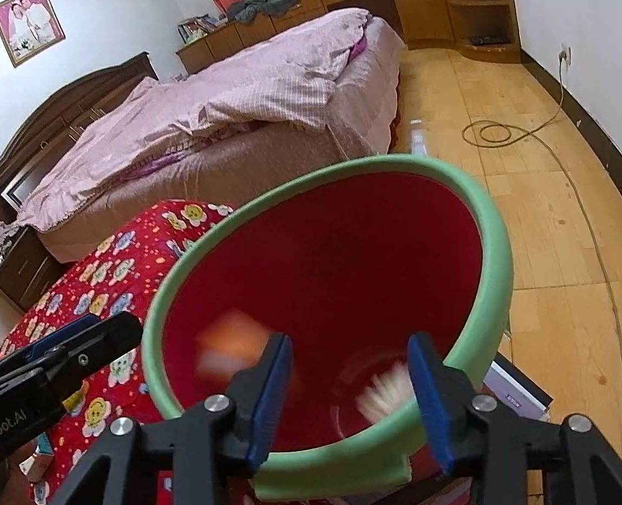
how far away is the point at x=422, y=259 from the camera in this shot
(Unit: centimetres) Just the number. 27.2
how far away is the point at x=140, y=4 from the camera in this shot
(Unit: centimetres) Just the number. 241.6
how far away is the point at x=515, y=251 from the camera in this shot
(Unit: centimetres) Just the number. 79.5
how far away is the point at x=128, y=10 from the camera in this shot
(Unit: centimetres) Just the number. 230.5
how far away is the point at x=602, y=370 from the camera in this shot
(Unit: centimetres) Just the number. 48.0
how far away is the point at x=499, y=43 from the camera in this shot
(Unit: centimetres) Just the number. 173.3
